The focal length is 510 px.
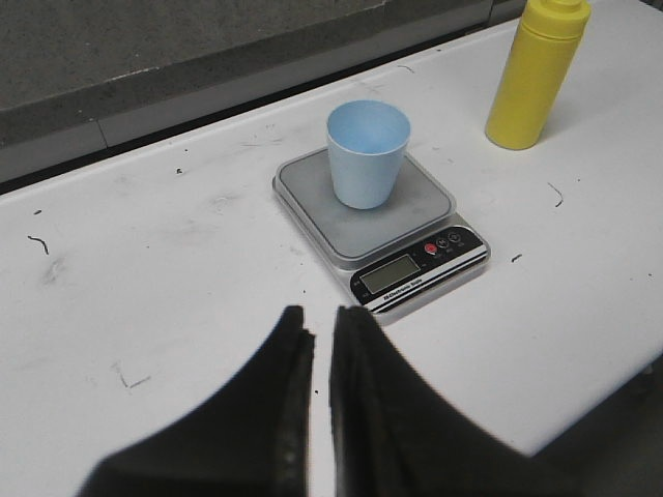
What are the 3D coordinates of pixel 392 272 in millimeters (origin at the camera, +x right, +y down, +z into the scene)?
(55, 43, 464)

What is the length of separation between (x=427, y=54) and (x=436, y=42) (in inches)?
1.47

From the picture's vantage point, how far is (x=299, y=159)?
1.759 feet

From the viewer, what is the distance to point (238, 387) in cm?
8.1

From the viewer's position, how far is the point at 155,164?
22.96 inches

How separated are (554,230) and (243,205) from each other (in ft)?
1.074

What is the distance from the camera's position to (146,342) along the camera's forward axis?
0.439 m

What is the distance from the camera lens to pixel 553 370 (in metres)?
0.429

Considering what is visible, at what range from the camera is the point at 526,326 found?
0.456 metres

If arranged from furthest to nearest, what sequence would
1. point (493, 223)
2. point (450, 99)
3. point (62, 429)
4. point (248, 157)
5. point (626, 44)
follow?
point (626, 44), point (450, 99), point (248, 157), point (493, 223), point (62, 429)

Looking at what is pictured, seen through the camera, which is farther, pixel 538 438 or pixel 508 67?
pixel 508 67

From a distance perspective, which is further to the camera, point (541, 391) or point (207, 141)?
point (207, 141)

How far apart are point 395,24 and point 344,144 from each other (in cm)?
28.8

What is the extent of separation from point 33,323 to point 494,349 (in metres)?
0.402

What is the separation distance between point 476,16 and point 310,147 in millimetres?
374

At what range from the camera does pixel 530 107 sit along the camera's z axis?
22.19 inches

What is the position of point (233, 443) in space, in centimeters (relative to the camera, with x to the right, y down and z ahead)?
(-1.2, 2.7, 6.3)

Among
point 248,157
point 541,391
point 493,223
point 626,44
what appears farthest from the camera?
point 626,44

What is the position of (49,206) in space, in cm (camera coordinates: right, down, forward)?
(-29.6, -2.0, 53.6)

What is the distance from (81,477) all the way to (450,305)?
0.324 meters

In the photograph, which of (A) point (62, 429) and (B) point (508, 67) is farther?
(B) point (508, 67)

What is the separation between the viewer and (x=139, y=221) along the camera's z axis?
527mm

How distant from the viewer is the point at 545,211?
54.8 cm
